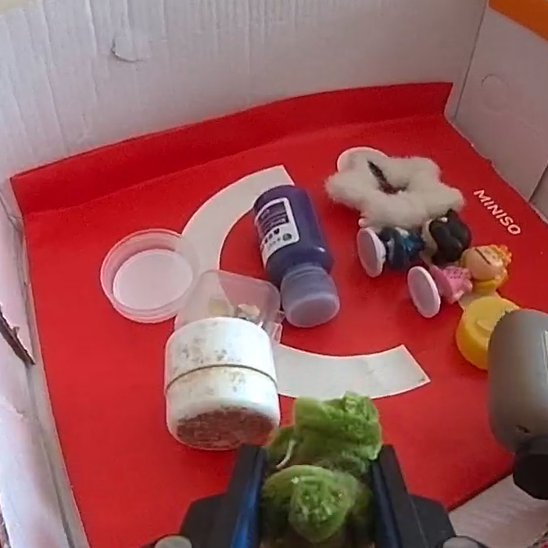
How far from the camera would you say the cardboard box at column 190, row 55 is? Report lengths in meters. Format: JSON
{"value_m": 0.185}
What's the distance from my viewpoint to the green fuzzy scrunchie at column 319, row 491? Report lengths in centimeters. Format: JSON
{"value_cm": 9.2}
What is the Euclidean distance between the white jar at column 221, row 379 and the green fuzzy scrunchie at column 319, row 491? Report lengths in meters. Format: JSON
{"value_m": 0.051}
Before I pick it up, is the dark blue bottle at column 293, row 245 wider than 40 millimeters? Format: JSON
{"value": false}
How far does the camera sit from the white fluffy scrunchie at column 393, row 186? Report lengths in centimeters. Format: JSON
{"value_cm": 22.9}
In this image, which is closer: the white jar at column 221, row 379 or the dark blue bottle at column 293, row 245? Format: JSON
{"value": "white jar"}
